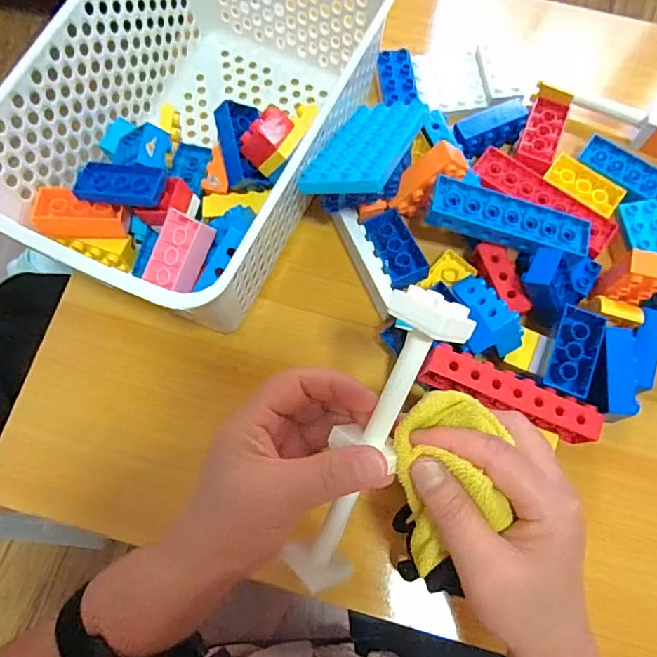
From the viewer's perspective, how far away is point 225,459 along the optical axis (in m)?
0.25

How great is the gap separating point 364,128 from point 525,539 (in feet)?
1.08

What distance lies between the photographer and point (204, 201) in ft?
1.39

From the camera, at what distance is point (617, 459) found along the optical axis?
0.38 metres

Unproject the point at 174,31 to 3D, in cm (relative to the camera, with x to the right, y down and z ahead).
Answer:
(-13.9, -26.6, 48.2)

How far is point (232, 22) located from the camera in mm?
504

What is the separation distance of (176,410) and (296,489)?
20.4 cm

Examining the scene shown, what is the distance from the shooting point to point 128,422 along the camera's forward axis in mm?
399

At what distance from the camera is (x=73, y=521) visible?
374 millimetres

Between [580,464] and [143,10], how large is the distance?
510mm

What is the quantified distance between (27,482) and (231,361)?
0.18 metres

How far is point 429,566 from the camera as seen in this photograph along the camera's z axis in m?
0.25

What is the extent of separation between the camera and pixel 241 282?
361 millimetres

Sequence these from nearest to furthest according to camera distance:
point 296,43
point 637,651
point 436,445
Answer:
point 436,445 < point 637,651 < point 296,43

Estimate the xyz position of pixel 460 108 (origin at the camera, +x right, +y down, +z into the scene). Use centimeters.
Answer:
(12.1, -19.9, 47.5)

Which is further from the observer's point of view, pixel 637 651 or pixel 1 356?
pixel 1 356

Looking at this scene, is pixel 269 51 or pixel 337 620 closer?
pixel 337 620

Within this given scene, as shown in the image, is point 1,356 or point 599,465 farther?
point 1,356

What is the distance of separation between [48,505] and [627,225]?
0.51m

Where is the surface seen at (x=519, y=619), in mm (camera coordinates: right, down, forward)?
(90, 138, 222)

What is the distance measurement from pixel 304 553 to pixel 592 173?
15.44 inches

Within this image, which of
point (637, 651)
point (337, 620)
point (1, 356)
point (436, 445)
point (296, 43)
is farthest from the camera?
point (1, 356)

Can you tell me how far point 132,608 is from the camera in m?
0.25
